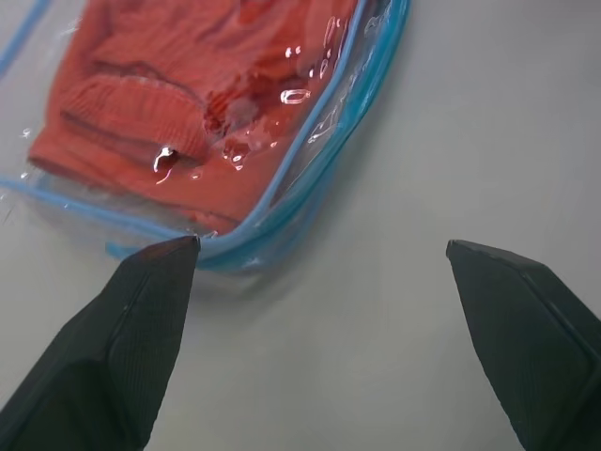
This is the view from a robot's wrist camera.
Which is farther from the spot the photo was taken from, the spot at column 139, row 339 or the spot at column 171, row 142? spot at column 171, row 142
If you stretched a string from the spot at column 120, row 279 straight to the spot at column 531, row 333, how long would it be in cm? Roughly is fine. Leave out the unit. 8
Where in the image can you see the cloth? column 168, row 104
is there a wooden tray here no
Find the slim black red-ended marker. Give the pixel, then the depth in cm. not in this picture
